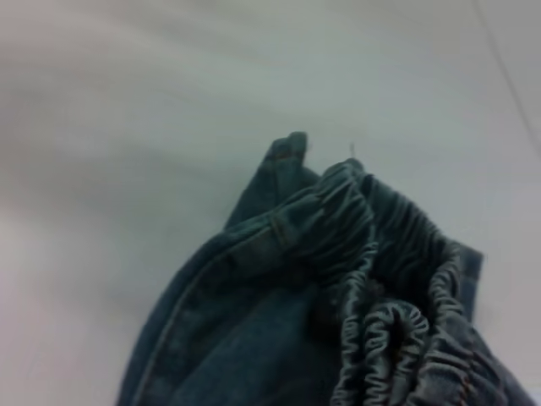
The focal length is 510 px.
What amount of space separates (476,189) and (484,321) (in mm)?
107

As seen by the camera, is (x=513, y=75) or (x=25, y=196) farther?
(x=513, y=75)

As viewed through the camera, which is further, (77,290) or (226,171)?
(226,171)

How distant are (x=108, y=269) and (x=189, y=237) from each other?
0.146 ft

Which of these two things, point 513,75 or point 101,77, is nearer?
point 101,77

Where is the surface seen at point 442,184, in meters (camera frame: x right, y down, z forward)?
(0.120, -0.014, 0.369)

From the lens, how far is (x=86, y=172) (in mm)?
267

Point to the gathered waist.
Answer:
[380,280]

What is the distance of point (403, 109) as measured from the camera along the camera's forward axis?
0.399 m

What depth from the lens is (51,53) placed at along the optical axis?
300 millimetres

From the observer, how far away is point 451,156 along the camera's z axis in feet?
1.282

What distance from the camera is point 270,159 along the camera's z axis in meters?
0.291

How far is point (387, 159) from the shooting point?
0.361 metres

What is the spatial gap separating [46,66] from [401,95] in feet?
0.845

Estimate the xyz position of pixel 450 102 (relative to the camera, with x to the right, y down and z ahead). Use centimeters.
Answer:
(14.5, -8.4, 42.8)

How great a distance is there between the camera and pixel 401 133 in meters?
0.383

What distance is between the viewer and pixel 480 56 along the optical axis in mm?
488

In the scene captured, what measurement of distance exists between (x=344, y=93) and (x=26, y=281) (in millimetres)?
252
